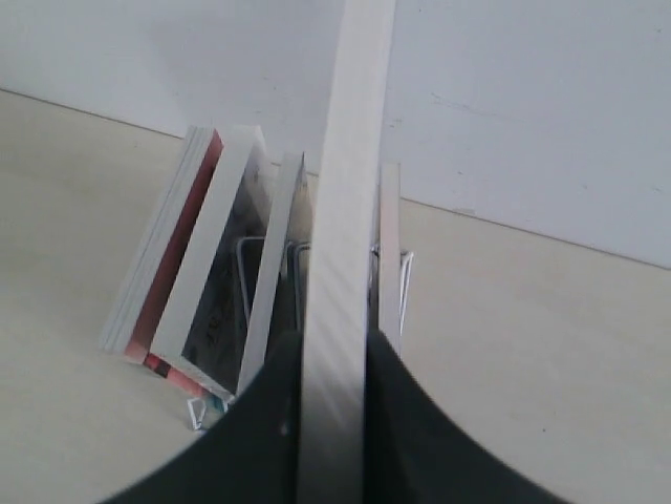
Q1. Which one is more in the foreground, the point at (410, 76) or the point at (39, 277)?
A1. The point at (410, 76) is nearer.

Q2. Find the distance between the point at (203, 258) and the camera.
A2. It's about 28.3 cm away.

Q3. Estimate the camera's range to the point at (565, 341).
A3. Roughly 44.7 cm from the viewpoint.

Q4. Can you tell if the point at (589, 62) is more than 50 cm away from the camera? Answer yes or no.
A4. no

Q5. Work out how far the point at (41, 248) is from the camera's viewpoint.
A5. 53.8 cm or so.

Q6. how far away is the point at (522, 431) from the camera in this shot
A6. 41.9 cm or so.

